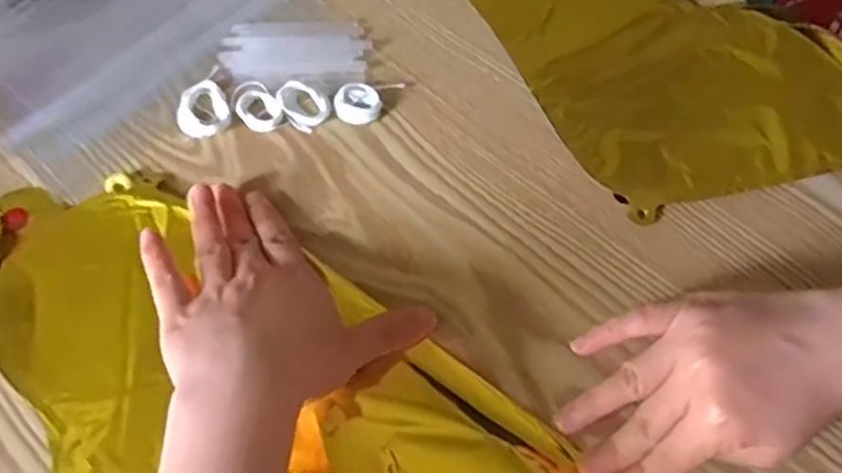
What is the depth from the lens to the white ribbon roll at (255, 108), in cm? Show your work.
Edges: (238, 86), (276, 130)
Physical span across the view: about 3.5 cm
Span in the image = sqrt((276 - 238)^2 + (130 - 86)^2) = 58 px
Focal length: about 730 px
Distance from the camera = focal length * physical span / span in the image = 730 * 3.5 / 58 = 44.1 cm
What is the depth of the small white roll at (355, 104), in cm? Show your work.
Edges: (332, 104), (383, 104)
Physical span across the view: about 3.1 cm
Span in the image = 383 - 332 = 51 px
Distance from the camera = focal length * physical span / span in the image = 730 * 3.1 / 51 = 44.4 cm
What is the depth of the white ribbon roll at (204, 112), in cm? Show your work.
Edges: (176, 124), (226, 97)
Physical span across the view: about 3.4 cm
Span in the image = sqrt((226 - 176)^2 + (124 - 97)^2) = 57 px
Distance from the camera = focal length * physical span / span in the image = 730 * 3.4 / 57 = 43.5 cm
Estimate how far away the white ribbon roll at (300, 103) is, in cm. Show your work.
Edges: (282, 85), (322, 125)
Physical span across the view: about 3.4 cm
Span in the image = sqrt((322 - 282)^2 + (125 - 85)^2) = 57 px
Distance from the camera = focal length * physical span / span in the image = 730 * 3.4 / 57 = 43.5 cm
